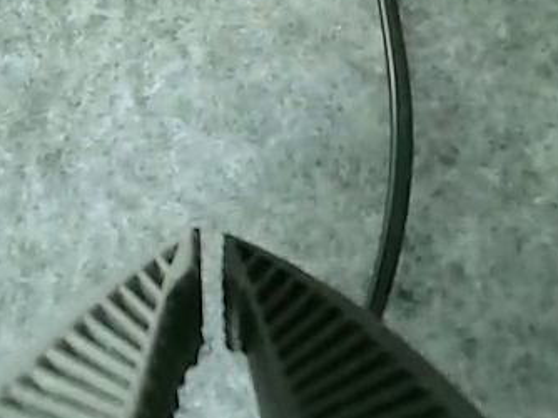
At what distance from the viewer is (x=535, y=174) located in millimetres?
136

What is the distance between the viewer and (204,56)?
14.5 cm

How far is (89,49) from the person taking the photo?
14.9cm

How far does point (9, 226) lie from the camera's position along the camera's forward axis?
0.151 meters

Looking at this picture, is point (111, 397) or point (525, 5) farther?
point (525, 5)

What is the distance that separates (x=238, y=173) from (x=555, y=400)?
0.224 ft

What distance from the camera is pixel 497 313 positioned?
0.449 ft

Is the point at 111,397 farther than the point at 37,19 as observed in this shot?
No

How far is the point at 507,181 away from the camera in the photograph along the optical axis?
0.450 ft

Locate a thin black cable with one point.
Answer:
[398,67]

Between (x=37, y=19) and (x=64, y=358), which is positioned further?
(x=37, y=19)

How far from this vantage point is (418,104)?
13.9 centimetres

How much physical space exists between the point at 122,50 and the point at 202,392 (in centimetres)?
6.7

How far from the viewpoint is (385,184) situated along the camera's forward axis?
0.460 ft

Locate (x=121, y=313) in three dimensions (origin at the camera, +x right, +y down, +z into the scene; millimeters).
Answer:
(-22, 14, 107)

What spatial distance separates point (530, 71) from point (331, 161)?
0.040 metres

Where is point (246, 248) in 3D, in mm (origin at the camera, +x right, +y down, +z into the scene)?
(-5, 6, 122)

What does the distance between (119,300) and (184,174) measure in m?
0.041
